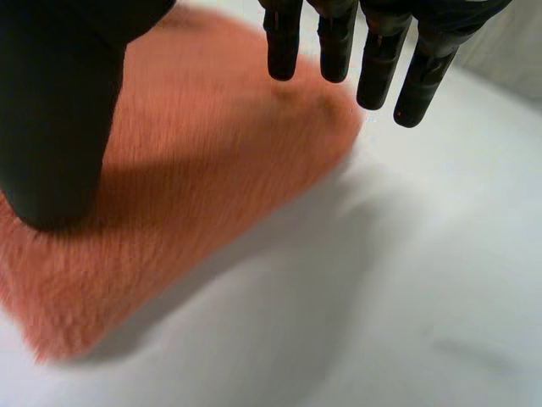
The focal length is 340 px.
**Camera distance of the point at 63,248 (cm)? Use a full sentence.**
Seen from the camera, the point at 63,248 lies at a depth of 13.2 cm.

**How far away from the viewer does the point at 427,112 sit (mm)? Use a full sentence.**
Relative to the camera, the point at 427,112 sits at a depth of 360 mm.

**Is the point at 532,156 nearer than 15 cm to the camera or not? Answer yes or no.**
No

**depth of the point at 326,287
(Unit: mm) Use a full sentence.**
The camera is separated from the point at 326,287 by 156 mm.

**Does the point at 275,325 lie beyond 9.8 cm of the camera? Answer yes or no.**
Yes

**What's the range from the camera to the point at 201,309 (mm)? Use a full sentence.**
The point at 201,309 has a depth from the camera of 134 mm.

